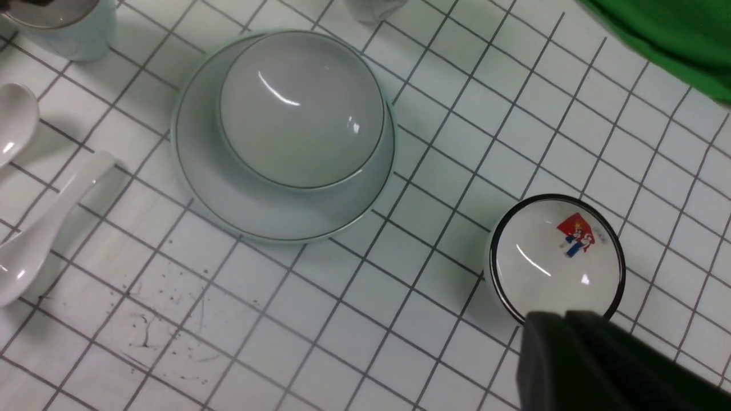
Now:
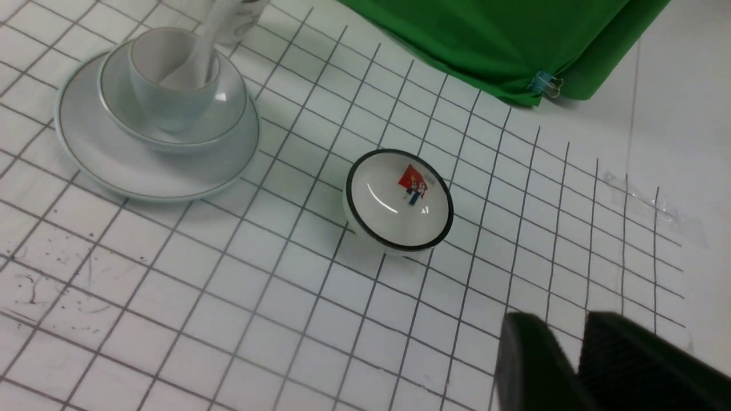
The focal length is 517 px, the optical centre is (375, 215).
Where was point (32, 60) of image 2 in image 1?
[151, 50]
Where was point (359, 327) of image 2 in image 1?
[480, 404]
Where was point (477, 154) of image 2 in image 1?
[667, 180]
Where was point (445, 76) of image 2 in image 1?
[645, 64]
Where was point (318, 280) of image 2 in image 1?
[441, 341]
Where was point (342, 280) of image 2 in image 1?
[468, 343]
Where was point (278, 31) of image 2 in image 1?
[433, 0]
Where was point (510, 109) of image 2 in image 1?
[727, 116]
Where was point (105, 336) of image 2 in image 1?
[214, 388]
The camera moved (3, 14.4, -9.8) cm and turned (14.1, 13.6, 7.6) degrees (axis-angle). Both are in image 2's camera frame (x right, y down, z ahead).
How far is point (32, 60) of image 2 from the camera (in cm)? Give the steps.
Same point in image 1: (151, 50)
Lens distortion: small
With the camera's turn undone = (151, 50) rotated by (-14.1, -13.6, -7.6) degrees = (-15, 211)
Shift in y = 211 - 60 = 151 px
Pixels from centre = 211 - 215 = -4 px
Depth = (focal length * move down - pixels from centre * move ahead) / shift = (517 * 14.4 - (-4) * (-9.8)) / 151 = (7444.8 - 39.2) / 151 = 7405.6 / 151 = 49.0 cm
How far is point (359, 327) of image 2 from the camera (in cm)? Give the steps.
Same point in image 1: (480, 404)
Lens distortion: small
With the camera's turn undone = (480, 404) rotated by (-14.1, -13.6, -7.6) degrees = (396, 548)
Shift in y = 548 - 327 = 221 px
Pixels from centre = 548 - 215 = 333 px
Depth = (focal length * move down - pixels from centre * move ahead) / shift = (517 * 14.4 - 333 * (-9.8)) / 221 = (7444.8 - (-3263.4)) / 221 = 10708.2 / 221 = 48.5 cm
